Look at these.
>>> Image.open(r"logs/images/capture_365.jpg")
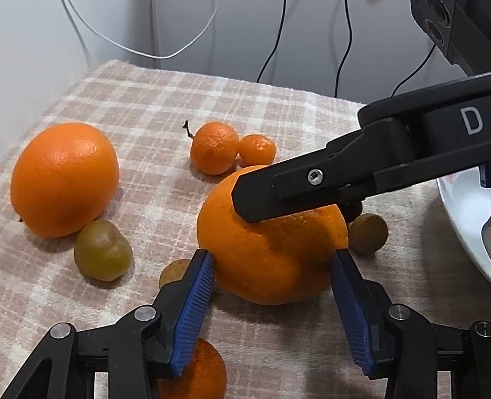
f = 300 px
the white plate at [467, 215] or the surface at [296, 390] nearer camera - the surface at [296, 390]
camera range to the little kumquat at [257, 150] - 210 mm
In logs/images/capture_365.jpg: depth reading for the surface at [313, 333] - 140 mm
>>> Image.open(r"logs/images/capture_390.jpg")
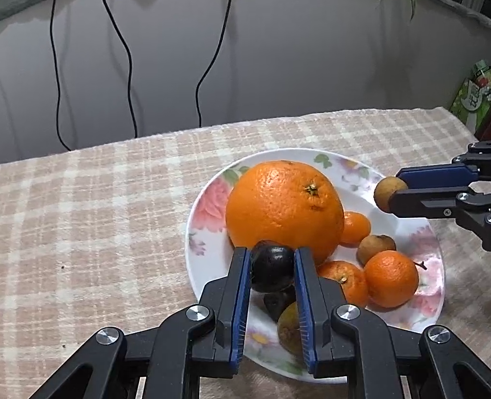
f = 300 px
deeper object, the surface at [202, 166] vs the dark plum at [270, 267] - the surface at [202, 166]
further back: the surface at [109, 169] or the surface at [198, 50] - the surface at [198, 50]
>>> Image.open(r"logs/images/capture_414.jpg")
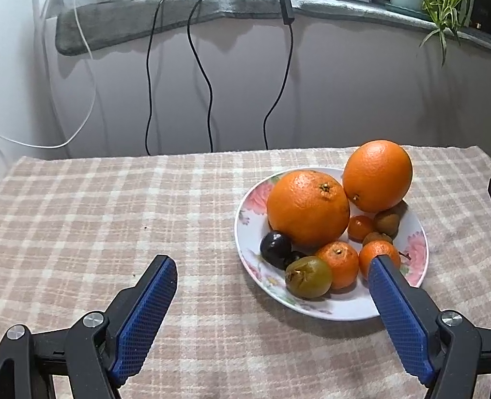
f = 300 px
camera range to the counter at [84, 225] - 287 mm
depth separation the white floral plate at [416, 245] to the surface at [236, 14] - 172 mm
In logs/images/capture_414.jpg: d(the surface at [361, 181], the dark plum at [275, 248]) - 92 mm
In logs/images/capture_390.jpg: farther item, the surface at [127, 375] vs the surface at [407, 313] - the surface at [407, 313]
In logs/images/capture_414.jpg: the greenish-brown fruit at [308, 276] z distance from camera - 201 mm
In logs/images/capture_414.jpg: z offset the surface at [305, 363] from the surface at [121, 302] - 104 mm
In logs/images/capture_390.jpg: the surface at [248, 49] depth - 427 mm
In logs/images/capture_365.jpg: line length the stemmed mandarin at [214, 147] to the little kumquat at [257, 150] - 34 mm
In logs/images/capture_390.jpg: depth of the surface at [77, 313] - 161 mm
